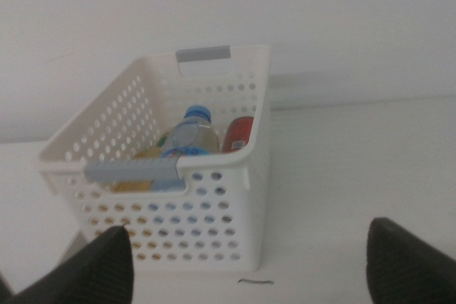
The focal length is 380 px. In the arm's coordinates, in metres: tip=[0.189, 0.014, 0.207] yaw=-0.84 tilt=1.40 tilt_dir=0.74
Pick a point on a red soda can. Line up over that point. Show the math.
Red soda can: at (239, 134)
Where the gripper would land: below the image
Gap right in the image ≈ -0.016 m
Gap up in the image ≈ 0.323 m
Image right, in the arm's axes = (cos(yaw), sin(yaw)) = (cos(-0.84), sin(-0.84)) = (0.667, -0.745)
Image up, in the arm's axes = (-sin(yaw), cos(yaw)) = (0.745, 0.667)
Move = gap right × image right + gap up × image up = -0.016 × (0.667, -0.745) + 0.323 × (0.745, 0.667) = (0.230, 0.227) m
Goal = tip + move = (0.189, 0.014) + (0.230, 0.227) = (0.419, 0.241) m
Length of the move = √(0.230² + 0.227²) = 0.323 m
Lined up to begin with (within 0.02 m)? 0.323 ≥ 0.02, so no
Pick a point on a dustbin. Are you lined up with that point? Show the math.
Dustbin: at (221, 205)
Where the gripper would land: below the image
Gap right in the image ≈ -0.029 m
Gap up in the image ≈ 0.154 m
Image right, in the arm's axes = (cos(yaw), sin(yaw)) = (cos(-0.84), sin(-0.84)) = (0.667, -0.745)
Image up, in the arm's axes = (-sin(yaw), cos(yaw)) = (0.745, 0.667)
Move = gap right × image right + gap up × image up = -0.029 × (0.667, -0.745) + 0.154 × (0.745, 0.667) = (0.095, 0.124) m
Goal = tip + move = (0.189, 0.014) + (0.095, 0.124) = (0.284, 0.138) m
Length of the move = √(0.095² + 0.124²) = 0.156 m
Lined up (within 0.02 m)? 0.156 ≥ 0.02, so no
